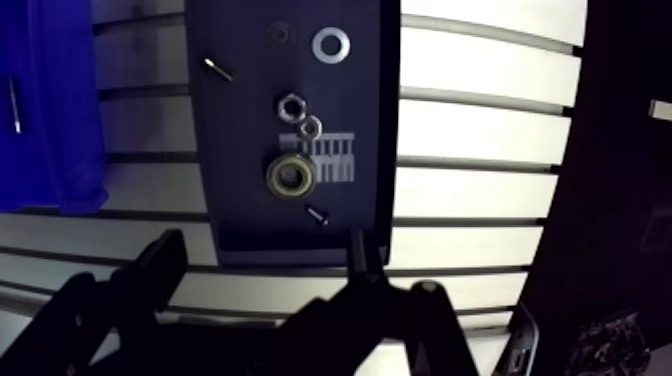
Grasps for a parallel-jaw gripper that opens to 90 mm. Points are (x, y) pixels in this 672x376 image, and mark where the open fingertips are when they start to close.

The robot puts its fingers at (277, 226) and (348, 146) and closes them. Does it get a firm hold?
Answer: No

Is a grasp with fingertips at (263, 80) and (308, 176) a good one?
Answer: No

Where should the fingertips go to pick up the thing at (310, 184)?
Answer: [[254, 165], [331, 179]]

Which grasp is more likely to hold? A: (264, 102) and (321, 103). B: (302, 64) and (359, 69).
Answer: A

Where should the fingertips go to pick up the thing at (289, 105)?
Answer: [[263, 96], [321, 115]]

